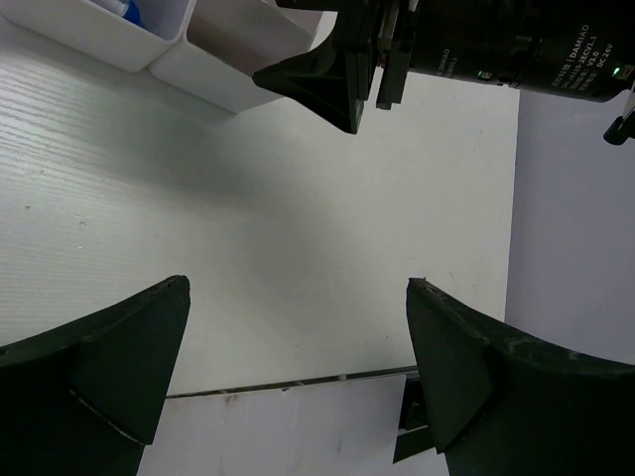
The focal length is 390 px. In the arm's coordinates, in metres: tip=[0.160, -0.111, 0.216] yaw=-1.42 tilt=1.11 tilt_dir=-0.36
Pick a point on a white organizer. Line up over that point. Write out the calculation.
White organizer: at (77, 24)
Spot straight below the gripper: (117, 264)
Gap right in the picture ~ -0.038 m
Gap up in the picture ~ 0.155 m
Picture right, in the arm's axes = (cos(yaw), sin(yaw)) = (cos(-1.42), sin(-1.42)) = (0.150, -0.989)
Picture up, in the arm's axes = (-sin(yaw), cos(yaw)) = (0.989, 0.150)
Move = gap right * picture right + gap up * picture up = -0.038 * (0.150, -0.989) + 0.155 * (0.989, 0.150) = (0.148, 0.061) m
New position = tip + move = (0.160, -0.111) + (0.148, 0.061) = (0.308, -0.050) m
Distance to move = sqrt(0.148**2 + 0.061**2) = 0.160 m
Already lined up (within 0.02 m)? 0.160 >= 0.02, so no
